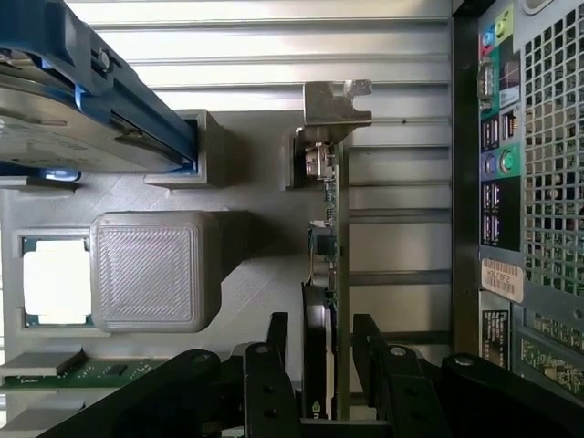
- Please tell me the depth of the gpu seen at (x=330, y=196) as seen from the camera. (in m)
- 0.151 metres.
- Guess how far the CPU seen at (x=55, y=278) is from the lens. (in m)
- 0.210 metres.
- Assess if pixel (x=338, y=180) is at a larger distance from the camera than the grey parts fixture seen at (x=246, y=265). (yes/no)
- No.
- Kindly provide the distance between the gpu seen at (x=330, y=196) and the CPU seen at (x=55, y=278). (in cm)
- 17.2 centimetres.
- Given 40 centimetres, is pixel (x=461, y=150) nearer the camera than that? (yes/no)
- Yes.
